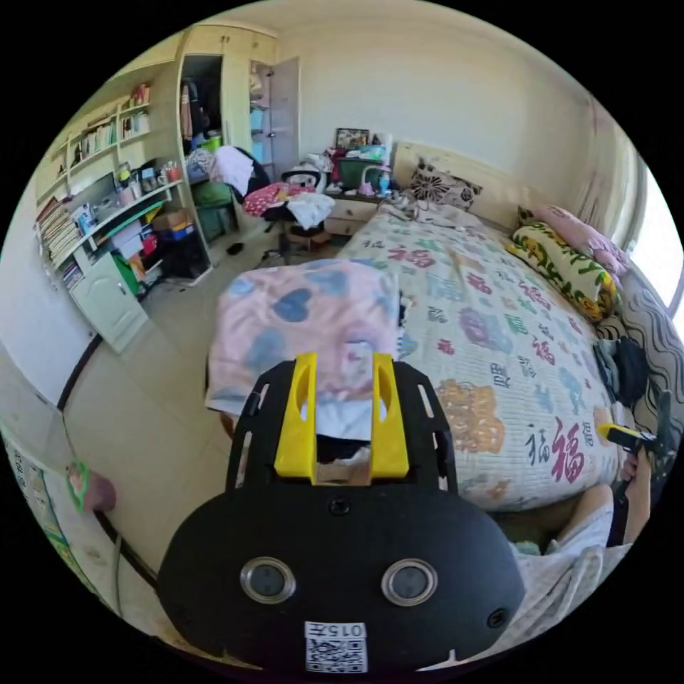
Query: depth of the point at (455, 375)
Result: Estimated at 47.9 centimetres.
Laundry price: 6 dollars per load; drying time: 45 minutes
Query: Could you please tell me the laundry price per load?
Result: 6 dollars
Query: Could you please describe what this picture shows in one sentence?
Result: A fisheye view of a cluttered bedroom, with a black and yellow gripper in front, a large piece of furniture with a patterned cover on the right, and shelves of books on the left.
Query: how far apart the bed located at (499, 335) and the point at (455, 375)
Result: I'd say 29.2 centimetres.
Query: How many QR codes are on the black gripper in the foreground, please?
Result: One
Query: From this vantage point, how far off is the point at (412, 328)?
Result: Somewhere near 57.2 centimetres.
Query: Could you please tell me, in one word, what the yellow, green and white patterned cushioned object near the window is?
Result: Pillow
